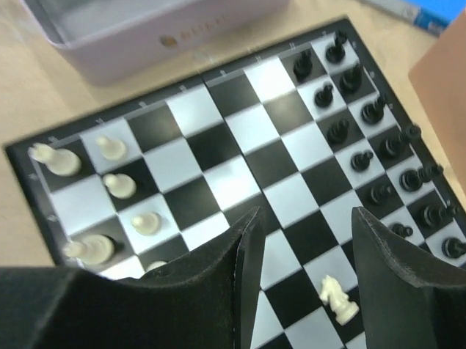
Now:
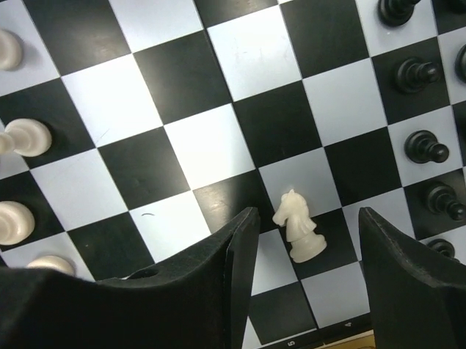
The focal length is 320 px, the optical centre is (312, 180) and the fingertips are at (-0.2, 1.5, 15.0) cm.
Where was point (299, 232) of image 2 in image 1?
[338, 301]
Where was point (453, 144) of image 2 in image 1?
[414, 226]
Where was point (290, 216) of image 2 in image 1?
[331, 293]
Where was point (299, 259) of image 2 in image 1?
[342, 322]
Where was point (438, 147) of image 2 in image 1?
[406, 228]
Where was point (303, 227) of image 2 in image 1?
[340, 297]
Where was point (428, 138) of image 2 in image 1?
[398, 225]
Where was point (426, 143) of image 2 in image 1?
[398, 228]
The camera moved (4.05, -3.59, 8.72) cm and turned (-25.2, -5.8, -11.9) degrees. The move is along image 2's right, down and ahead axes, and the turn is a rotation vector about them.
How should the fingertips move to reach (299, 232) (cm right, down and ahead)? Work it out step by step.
Match in image 1: (338, 301)
Lens distortion: small
With the camera's turn undone = (338, 301) rotated by (25.2, 5.8, 11.9) degrees = (358, 162)
Disparity in y = 162 - 232 = -70 px
Pixels from centre = 162 - 180 = -18 px
Depth = (focal length * move down - pixels from centre * move ahead) / disparity = (320 * (-3.59) - (-18) * 8.72) / (-70) = (-1148.8 - (-156.96)) / (-70) = -991.84 / (-70) = 14.2 cm
Right of the camera = (x - centre x) * depth / focal length = (299 - 312) * 14.2 / 320 = -0.6 cm
Down from the camera = (y - centre y) * depth / focal length = (232 - 180) * 14.2 / 320 = 2.3 cm
From the fingertips = (right, down, depth) - fingertips = (-0.6, 2.3, 14.2) - (-0.2, 1.5, 15.0) = (-0.4, 0.8, -0.8) cm
Between the fingers? yes
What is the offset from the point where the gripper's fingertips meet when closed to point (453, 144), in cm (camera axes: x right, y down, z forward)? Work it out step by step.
Match in image 1: (414, 226)
Lens distortion: small
With the camera's turn undone = (414, 226) rotated by (25.2, 5.8, 11.9) degrees = (456, 108)
Disparity in y = 108 - 144 = -36 px
Pixels from centre = 108 - 180 = -72 px
Depth = (focal length * move down - pixels from centre * move ahead) / disparity = (320 * (-3.59) - (-72) * 8.72) / (-36) = (-1148.8 - (-627.84)) / (-36) = -520.96 / (-36) = 14.5 cm
Right of the camera = (x - centre x) * depth / focal length = (453 - 312) * 14.5 / 320 = 6.4 cm
Down from the camera = (y - centre y) * depth / focal length = (144 - 180) * 14.5 / 320 = -1.6 cm
From the fingertips = (right, down, depth) - fingertips = (6.4, -1.6, 14.5) - (-0.2, 1.5, 15.0) = (6.6, -3.1, -0.5) cm
Between the fingers? no
